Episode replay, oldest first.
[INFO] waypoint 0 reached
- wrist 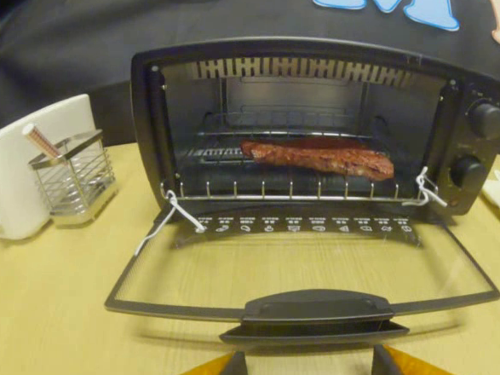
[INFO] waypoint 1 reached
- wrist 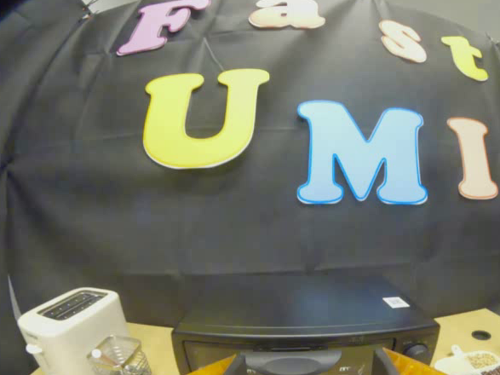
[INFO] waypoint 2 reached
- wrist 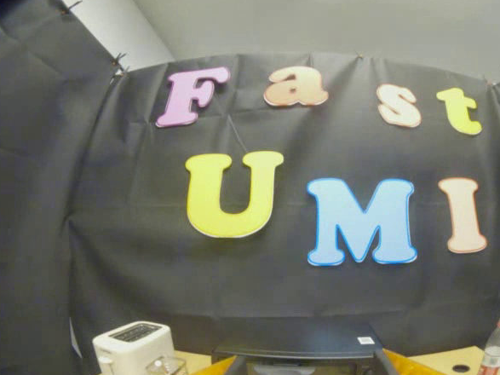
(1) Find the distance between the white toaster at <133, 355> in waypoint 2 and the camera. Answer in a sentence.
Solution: The camera sees the white toaster at <133, 355> in waypoint 2 at a depth of 47.9 centimetres.
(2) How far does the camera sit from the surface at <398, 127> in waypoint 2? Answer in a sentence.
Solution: In camera coordinates, the surface at <398, 127> in waypoint 2 has a depth of 93.0 centimetres.
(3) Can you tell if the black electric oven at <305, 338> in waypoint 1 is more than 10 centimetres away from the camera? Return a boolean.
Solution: True
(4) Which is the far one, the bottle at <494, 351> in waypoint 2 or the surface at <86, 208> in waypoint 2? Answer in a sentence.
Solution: Of the bottle at <494, 351> in waypoint 2 and the surface at <86, 208> in waypoint 2, the one with the larger depth is the surface at <86, 208> in waypoint 2.
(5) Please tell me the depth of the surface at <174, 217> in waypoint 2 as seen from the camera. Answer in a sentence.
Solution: Looking through the camera, the surface at <174, 217> in waypoint 2 is about 92.9 centimetres away.
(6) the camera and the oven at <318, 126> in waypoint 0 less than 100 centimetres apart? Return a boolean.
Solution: True
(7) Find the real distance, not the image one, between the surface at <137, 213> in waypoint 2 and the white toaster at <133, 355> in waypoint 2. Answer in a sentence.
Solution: The actual distance between the surface at <137, 213> in waypoint 2 and the white toaster at <133, 355> in waypoint 2 is close to 58.7 centimetres.
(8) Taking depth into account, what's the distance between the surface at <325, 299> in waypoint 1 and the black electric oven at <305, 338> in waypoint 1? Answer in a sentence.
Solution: The vector from the surface at <325, 299> in waypoint 1 to the black electric oven at <305, 338> in waypoint 1 has a length of 12.9 centimetres.
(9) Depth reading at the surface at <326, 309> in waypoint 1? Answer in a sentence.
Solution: From where the picture was taken, the surface at <326, 309> in waypoint 1 is about 34.5 centimetres away.
